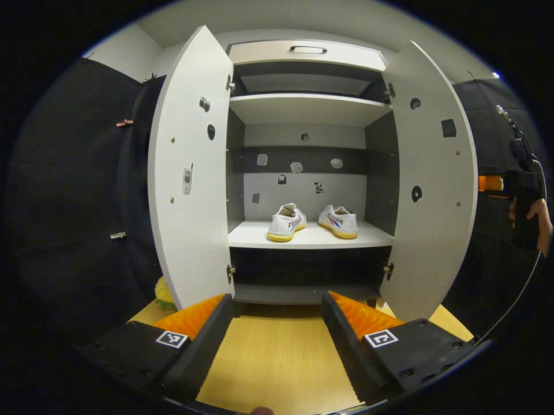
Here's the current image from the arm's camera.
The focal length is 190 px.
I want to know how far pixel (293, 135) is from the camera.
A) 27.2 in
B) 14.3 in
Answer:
A) 27.2 in
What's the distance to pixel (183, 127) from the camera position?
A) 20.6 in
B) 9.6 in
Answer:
B) 9.6 in
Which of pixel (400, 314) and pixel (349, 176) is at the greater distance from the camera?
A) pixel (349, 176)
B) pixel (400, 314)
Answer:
A) pixel (349, 176)
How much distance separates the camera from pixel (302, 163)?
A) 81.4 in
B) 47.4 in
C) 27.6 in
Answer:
C) 27.6 in
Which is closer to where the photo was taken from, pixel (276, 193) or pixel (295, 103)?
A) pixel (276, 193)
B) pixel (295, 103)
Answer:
B) pixel (295, 103)
